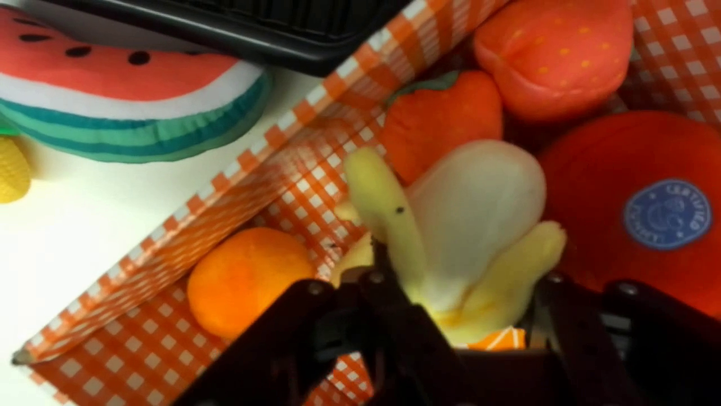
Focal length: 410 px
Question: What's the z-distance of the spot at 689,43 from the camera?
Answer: 14 centimetres from the camera.

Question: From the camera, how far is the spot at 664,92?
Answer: Around 16 centimetres.

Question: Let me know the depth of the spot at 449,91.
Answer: It's about 16 centimetres away.

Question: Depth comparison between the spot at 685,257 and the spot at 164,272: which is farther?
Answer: That would be the spot at 164,272.

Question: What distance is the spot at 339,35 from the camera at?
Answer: About 19 centimetres.

